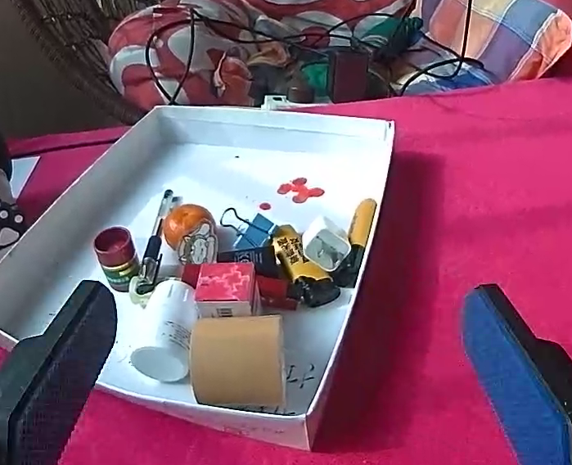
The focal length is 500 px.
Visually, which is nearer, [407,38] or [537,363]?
[537,363]

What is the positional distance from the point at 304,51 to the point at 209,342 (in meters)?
0.672

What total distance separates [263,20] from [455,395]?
0.717 metres

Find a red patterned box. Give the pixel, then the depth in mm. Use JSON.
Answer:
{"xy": [226, 288], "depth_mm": 289}

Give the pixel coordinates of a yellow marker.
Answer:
[361, 225]

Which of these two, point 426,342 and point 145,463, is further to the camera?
point 426,342

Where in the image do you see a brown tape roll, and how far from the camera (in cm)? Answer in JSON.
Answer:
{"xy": [238, 360], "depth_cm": 25.7}

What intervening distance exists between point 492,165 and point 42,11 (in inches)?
22.03

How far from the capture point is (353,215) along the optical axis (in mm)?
402

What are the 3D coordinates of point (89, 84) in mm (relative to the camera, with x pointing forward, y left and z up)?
(553, 237, 172)

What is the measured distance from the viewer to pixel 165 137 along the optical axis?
1.689 ft

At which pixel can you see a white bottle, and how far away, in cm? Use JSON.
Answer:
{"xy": [164, 336], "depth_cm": 28.0}

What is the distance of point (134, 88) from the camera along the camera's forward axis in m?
0.568

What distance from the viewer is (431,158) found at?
0.456 metres

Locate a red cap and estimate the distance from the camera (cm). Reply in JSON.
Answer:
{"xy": [115, 255], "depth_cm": 33.8}

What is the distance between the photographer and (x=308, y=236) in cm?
35.4

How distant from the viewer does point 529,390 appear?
0.271ft

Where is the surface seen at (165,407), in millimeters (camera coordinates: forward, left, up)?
(259, 65, -97)

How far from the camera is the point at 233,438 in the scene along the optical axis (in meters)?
0.267

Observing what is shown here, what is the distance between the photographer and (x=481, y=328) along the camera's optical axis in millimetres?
106

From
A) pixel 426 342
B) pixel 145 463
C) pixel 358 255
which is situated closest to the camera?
pixel 145 463

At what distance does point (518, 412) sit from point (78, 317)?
9.0 centimetres

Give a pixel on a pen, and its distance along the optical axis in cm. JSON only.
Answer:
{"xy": [156, 237], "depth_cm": 36.8}
